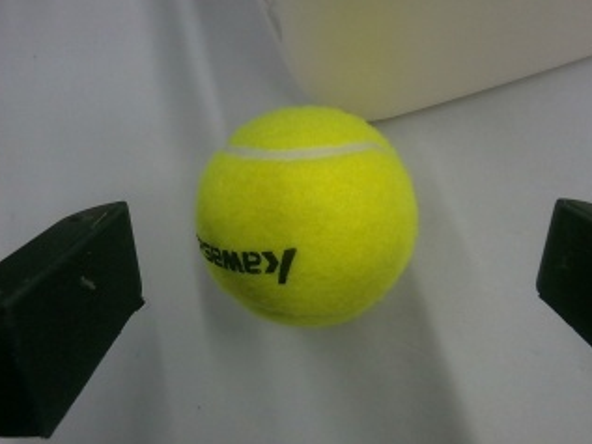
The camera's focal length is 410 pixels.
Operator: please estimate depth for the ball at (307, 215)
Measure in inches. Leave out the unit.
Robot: 3.8
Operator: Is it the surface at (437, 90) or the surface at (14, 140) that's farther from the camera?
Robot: surface at (14, 140)
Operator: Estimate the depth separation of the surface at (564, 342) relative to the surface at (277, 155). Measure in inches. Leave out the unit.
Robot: 1.6
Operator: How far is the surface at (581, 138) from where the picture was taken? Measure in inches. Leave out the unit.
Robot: 6.8
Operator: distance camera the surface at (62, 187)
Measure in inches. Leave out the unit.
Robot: 7.0
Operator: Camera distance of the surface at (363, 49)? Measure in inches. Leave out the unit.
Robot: 5.0
